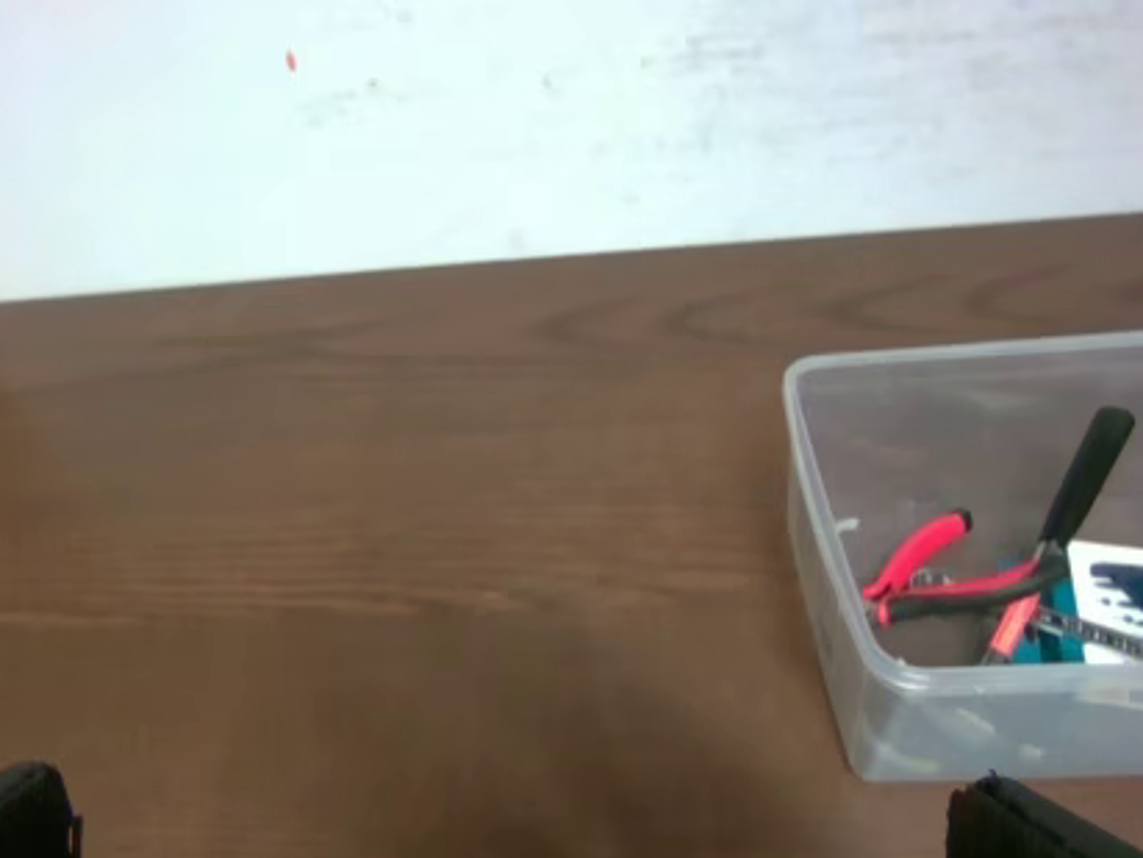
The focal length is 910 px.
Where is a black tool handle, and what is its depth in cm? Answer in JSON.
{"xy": [1108, 429], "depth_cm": 42.1}
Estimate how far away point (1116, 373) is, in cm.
43.1
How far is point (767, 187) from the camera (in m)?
0.671
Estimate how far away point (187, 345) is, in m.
0.689
